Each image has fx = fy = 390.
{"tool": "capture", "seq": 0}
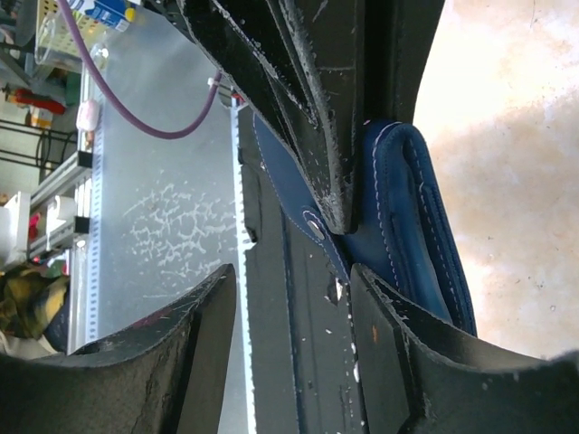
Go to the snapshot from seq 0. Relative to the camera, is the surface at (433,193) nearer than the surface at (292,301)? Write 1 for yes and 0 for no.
1

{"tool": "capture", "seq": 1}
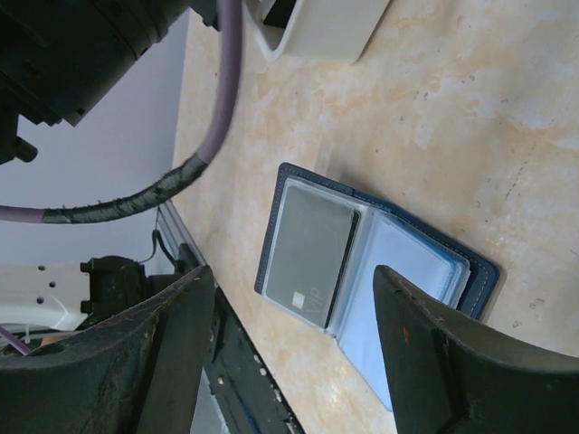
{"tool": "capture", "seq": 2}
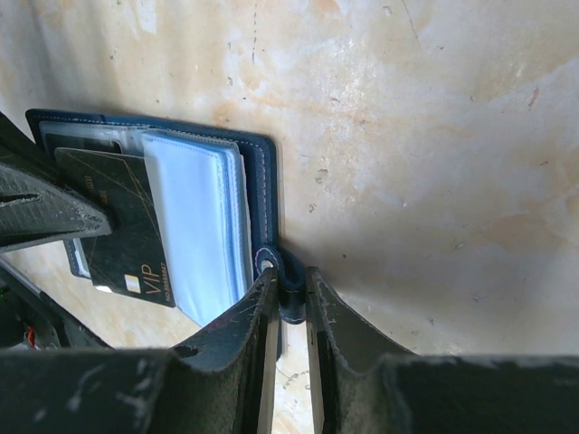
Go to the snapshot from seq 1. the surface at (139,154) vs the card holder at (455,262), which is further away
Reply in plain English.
Between the surface at (139,154) and the card holder at (455,262), the object deeper in the scene is the surface at (139,154).

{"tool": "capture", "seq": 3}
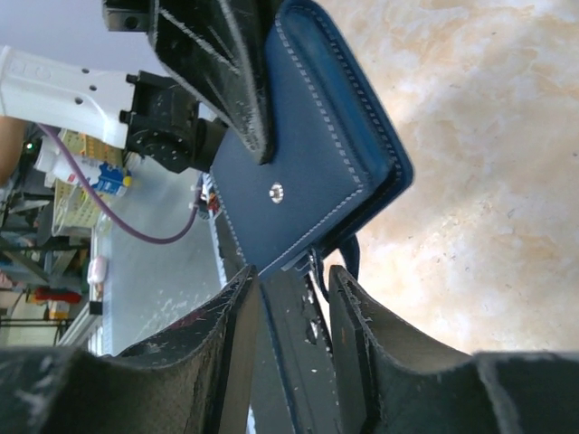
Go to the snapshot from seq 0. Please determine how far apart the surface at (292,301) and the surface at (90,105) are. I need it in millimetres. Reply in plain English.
distance from the surface at (292,301) to the surface at (90,105) is roughly 595 millimeters

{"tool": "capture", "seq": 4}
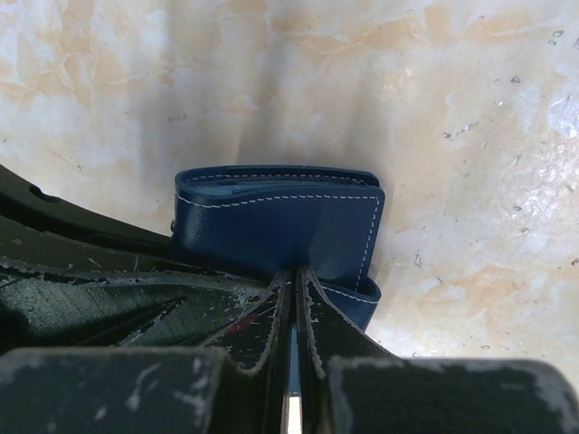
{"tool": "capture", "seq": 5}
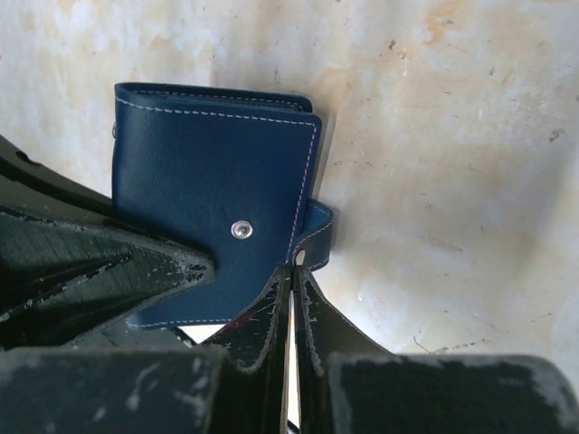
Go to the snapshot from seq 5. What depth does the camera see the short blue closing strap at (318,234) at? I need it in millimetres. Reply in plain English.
From the lens, the short blue closing strap at (318,234) is about 158 millimeters away.

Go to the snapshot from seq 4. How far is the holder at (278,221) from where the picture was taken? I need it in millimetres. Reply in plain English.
The camera is separated from the holder at (278,221) by 133 millimeters.

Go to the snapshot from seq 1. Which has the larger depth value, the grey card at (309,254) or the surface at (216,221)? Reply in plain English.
Given the grey card at (309,254) and the surface at (216,221), the farther one from the lens is the surface at (216,221).

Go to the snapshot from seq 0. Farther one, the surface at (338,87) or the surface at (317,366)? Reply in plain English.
Seen from the camera, of the surface at (338,87) and the surface at (317,366) the further one is the surface at (317,366).

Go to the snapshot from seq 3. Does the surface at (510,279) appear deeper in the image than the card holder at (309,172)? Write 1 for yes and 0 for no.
1

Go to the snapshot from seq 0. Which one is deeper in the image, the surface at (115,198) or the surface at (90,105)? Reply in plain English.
Seen from the camera, of the surface at (90,105) and the surface at (115,198) the further one is the surface at (90,105).

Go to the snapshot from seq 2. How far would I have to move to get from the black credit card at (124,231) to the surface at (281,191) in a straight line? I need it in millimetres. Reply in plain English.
The Euclidean distance from the black credit card at (124,231) to the surface at (281,191) measures 103 millimeters.

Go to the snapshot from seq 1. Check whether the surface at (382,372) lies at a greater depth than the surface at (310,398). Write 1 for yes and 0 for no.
0

